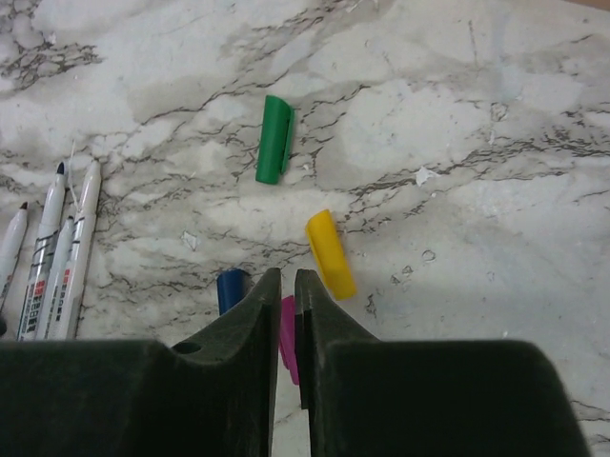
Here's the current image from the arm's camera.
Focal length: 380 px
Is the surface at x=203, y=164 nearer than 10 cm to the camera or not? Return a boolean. False
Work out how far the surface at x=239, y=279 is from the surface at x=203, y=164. 6.4 cm.
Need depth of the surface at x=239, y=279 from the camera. 18.5 cm.
